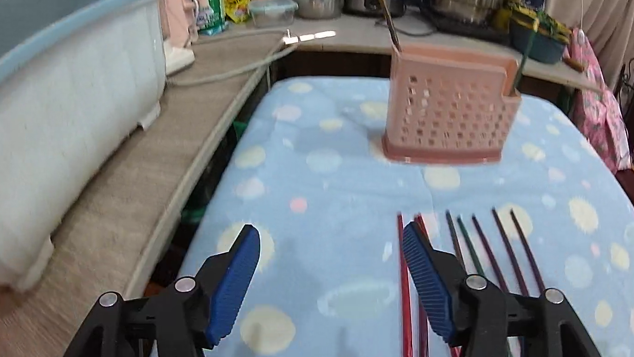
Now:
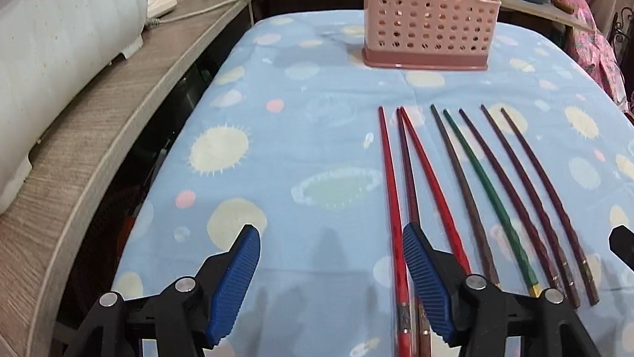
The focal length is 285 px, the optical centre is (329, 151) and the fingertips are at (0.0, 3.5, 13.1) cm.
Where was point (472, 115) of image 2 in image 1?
[483, 220]
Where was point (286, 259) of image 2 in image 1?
out of view
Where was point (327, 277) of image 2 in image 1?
out of view
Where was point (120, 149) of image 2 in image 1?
[152, 257]
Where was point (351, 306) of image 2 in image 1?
out of view
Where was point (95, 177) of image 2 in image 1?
[132, 287]
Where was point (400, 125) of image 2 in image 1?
[417, 234]
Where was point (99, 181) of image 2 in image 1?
[136, 290]
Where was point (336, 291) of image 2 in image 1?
out of view
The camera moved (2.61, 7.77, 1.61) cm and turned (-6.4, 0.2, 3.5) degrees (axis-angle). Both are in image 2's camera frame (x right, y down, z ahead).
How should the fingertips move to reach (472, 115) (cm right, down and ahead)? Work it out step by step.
In image 1: (483, 220)
Lens distortion: too large to triangulate
Estimated depth: about 28.8 cm
Right of the camera: about 15.9 cm
Down from the camera: about -4.1 cm
Offset = (right, down, depth) - fingertips = (15.9, -4.1, 28.8) - (0.0, 3.5, 13.1) = (15.9, -7.6, 15.7) cm
If I closed now, would that point be between the fingertips? no
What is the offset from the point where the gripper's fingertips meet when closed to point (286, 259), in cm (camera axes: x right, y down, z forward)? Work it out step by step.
In image 1: out of view, so can't triangulate
Estimated depth: about 18.7 cm
Right of the camera: about -3.1 cm
Down from the camera: about 7.5 cm
Offset = (right, down, depth) - fingertips = (-3.1, 7.5, 18.7) - (0.0, 3.5, 13.1) = (-3.1, 4.0, 5.6) cm
If I closed now, would that point be between the fingertips? no
